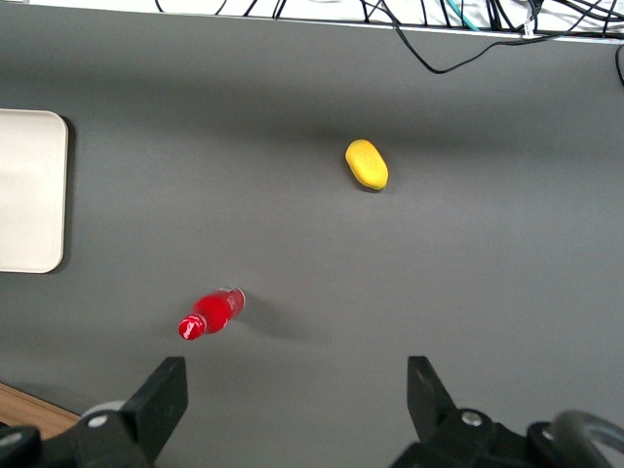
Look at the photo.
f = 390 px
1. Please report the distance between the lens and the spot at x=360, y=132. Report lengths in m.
The camera is 0.634 m from the spot at x=360, y=132.
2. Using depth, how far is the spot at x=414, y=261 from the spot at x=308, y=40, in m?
Just about 0.401 m.
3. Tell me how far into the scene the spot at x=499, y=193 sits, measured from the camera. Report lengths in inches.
Close to 24.7 in.
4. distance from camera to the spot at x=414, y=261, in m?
Looks like 0.633 m.
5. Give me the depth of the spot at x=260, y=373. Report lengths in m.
Approximately 0.651 m.
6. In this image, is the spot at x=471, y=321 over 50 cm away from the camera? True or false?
true
